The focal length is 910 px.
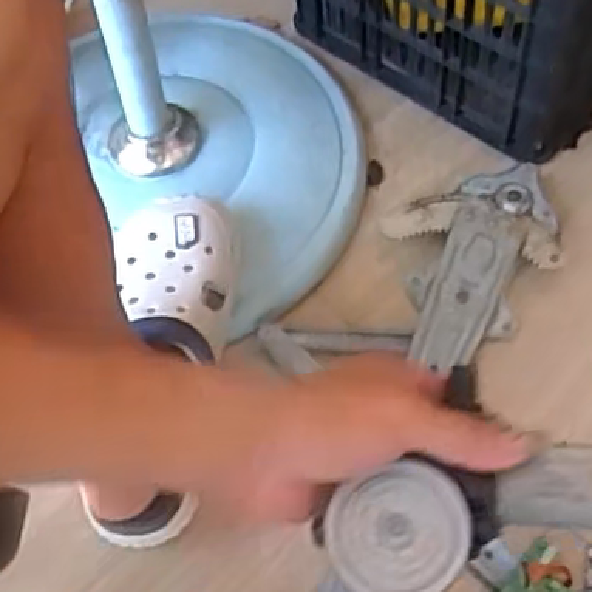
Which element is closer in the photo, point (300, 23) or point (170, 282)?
point (170, 282)

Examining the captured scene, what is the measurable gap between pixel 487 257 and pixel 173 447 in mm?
467

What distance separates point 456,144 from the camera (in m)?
0.888

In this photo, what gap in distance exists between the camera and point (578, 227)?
82.1 centimetres

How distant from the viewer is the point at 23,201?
43.8 cm

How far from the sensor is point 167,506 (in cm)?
70.2

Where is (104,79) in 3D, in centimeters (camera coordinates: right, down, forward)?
(-19.3, -21.9, 90.6)

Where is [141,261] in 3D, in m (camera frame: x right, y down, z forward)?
(-0.123, -0.030, 0.742)

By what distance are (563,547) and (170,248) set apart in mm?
377

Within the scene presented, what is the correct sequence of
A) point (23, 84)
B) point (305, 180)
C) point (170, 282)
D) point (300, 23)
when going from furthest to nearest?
point (300, 23) → point (305, 180) → point (170, 282) → point (23, 84)

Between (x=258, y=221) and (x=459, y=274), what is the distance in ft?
0.613

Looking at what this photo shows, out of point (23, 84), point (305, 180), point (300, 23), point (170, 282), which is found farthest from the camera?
point (300, 23)

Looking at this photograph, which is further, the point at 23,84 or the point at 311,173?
the point at 311,173

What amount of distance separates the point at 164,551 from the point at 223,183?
0.314m

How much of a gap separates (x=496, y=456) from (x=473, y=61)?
48.9 cm

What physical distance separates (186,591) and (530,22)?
511 mm

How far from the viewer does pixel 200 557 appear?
2.331 ft

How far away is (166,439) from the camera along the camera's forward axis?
0.384 meters

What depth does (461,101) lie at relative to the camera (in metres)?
0.880

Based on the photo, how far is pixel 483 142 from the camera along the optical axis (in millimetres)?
880

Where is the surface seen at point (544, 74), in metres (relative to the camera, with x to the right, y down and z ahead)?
(0.218, -0.193, 0.763)

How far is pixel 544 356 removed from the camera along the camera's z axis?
0.775m

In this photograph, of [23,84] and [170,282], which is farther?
[170,282]
